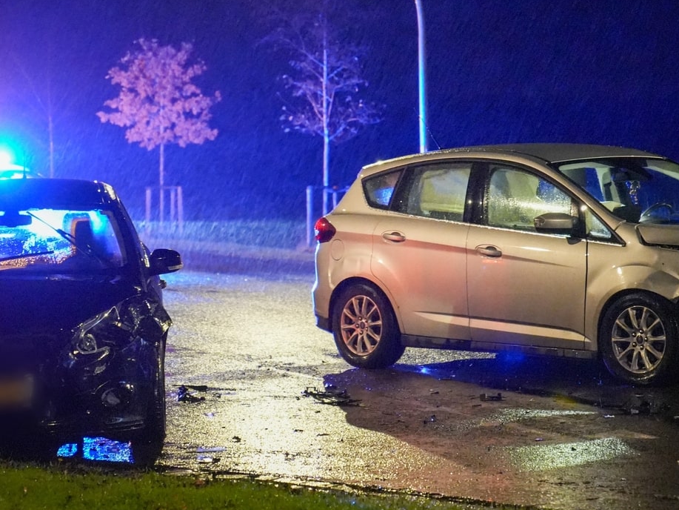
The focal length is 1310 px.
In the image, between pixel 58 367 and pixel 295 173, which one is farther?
pixel 295 173

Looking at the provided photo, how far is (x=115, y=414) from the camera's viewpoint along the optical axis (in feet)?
24.2

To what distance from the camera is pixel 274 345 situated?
12.8 metres

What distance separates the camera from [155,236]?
33.9 m

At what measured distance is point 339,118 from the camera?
3737 centimetres

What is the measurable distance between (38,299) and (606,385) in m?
4.66

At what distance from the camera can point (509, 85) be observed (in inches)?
2517

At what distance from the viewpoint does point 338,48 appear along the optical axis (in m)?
35.5

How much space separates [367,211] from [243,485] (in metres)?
5.00

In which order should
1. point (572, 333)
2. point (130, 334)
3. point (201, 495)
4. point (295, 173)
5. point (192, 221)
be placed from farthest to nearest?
point (295, 173), point (192, 221), point (572, 333), point (130, 334), point (201, 495)

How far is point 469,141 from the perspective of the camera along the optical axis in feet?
186

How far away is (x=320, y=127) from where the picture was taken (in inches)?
1464

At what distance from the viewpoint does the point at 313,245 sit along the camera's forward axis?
92.5 ft

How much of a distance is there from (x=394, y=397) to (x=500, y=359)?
2.16 m

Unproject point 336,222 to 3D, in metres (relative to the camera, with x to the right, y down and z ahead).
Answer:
(-0.03, -0.29, 11.53)

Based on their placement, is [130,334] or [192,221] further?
[192,221]

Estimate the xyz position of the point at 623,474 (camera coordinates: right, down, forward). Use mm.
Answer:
(1567, 1215, 7347)

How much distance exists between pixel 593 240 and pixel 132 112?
37.2 meters

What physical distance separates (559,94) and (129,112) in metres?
25.2

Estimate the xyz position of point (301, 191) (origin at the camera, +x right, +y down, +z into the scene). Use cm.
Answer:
(-157, -263, 5432)

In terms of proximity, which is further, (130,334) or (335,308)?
(335,308)

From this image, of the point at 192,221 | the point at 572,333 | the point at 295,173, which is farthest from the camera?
the point at 295,173

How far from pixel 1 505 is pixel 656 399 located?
517 cm
